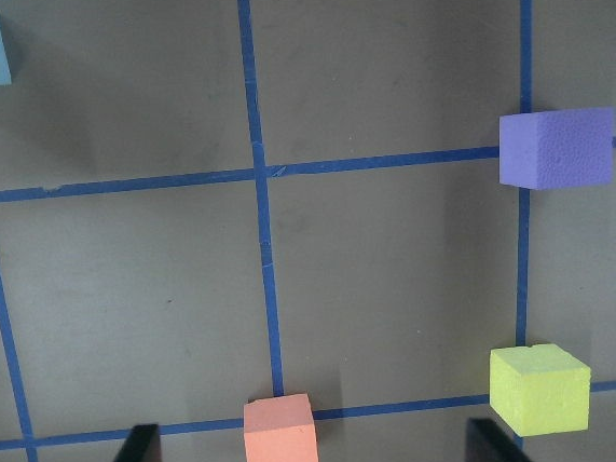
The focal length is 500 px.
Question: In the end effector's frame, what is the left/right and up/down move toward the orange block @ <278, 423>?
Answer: left 0.3 inches; down 4.8 inches

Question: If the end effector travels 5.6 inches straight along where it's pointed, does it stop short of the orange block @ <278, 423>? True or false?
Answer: true

